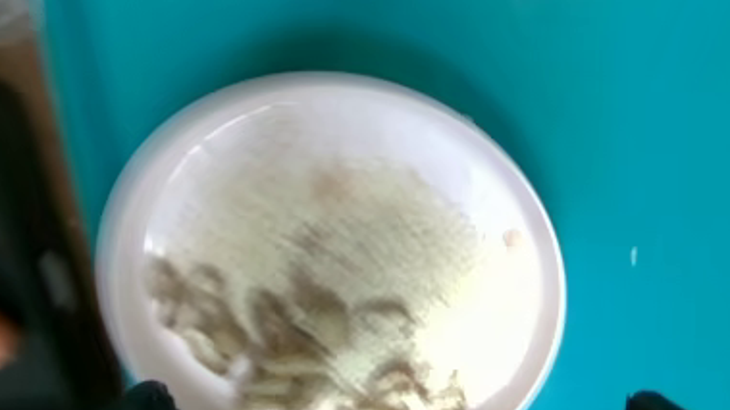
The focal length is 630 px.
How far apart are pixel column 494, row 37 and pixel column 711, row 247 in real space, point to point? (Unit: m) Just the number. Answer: 0.128
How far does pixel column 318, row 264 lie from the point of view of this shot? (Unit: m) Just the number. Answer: 0.260
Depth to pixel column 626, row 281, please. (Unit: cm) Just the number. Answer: 26.2
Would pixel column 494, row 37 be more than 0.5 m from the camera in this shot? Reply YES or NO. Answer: NO.
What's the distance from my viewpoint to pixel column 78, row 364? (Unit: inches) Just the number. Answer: 11.8
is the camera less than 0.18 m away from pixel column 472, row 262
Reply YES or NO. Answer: NO.
